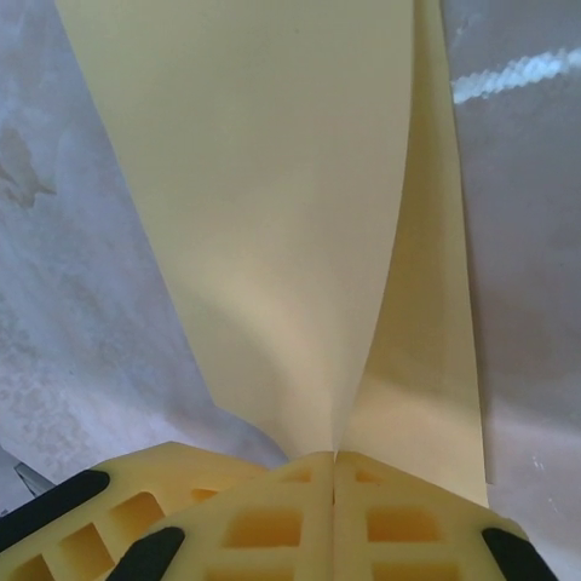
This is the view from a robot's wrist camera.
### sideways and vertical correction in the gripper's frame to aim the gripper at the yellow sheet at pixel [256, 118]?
16 millimetres to the left, 63 millimetres up.

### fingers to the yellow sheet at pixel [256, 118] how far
About 72 millimetres.

